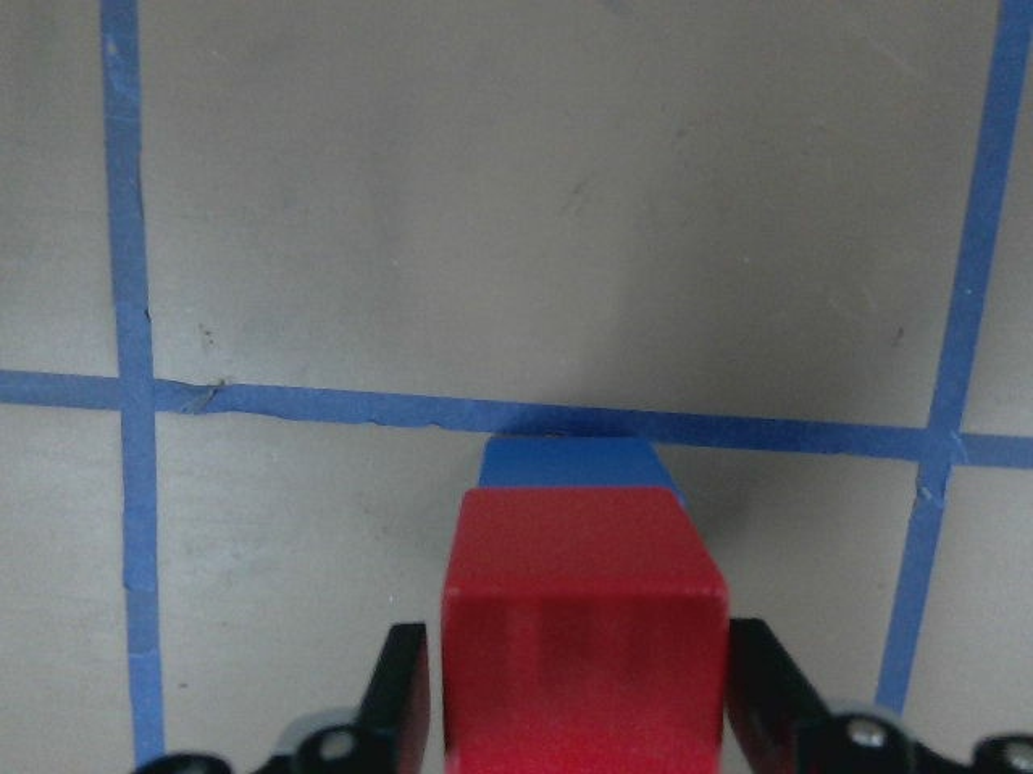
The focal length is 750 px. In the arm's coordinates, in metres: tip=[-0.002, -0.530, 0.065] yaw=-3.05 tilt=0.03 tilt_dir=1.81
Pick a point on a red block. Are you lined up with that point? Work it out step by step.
Red block: at (581, 647)
Going straight down, the gripper lands at: (575, 656)
Gap right in the picture ~ 0.000 m
Gap up in the picture ~ 0.017 m
Picture right, in the arm's axes = (cos(yaw), sin(yaw)) = (cos(-3.05), sin(-3.05)) = (-0.996, -0.091)
Picture up, in the arm's axes = (-sin(yaw), cos(yaw)) = (0.091, -0.996)
Move = gap right * picture right + gap up * picture up = 0.000 * (-0.996, -0.091) + 0.017 * (0.091, -0.996) = (0.002, -0.017) m
New position = tip + move = (-0.002, -0.530) + (0.002, -0.017) = (0.000, -0.547) m
Length of the move = sqrt(0.002**2 + (-0.017)**2) = 0.017 m
Lined up (within 0.02 m)? 0.017 < 0.02, so yes
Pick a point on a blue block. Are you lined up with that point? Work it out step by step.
Blue block: at (573, 461)
Going straight down, the gripper lands at: (575, 656)
Gap right in the picture ~ 0.003 m
Gap up in the picture ~ 0.033 m
Picture right, in the arm's axes = (cos(yaw), sin(yaw)) = (cos(-3.05), sin(-3.05)) = (-0.996, -0.091)
Picture up, in the arm's axes = (-sin(yaw), cos(yaw)) = (0.091, -0.996)
Move = gap right * picture right + gap up * picture up = 0.003 * (-0.996, -0.091) + 0.033 * (0.091, -0.996) = (0.000, -0.033) m
New position = tip + move = (-0.002, -0.530) + (0.000, -0.033) = (-0.002, -0.563) m
Length of the move = sqrt(0.000**2 + (-0.033)**2) = 0.033 m
Lined up (within 0.02 m)? 0.033 >= 0.02, so no
